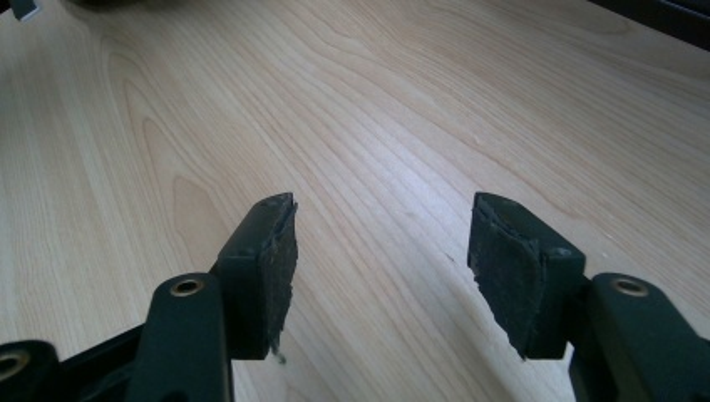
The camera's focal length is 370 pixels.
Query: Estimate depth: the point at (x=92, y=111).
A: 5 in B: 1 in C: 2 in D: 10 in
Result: D: 10 in
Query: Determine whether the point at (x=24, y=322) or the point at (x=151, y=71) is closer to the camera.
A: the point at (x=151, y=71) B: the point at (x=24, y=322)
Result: B: the point at (x=24, y=322)
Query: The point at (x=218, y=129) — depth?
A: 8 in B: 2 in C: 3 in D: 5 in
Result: A: 8 in
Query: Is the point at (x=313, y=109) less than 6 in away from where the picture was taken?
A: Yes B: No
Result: B: No
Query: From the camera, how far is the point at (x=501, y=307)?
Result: 3 in
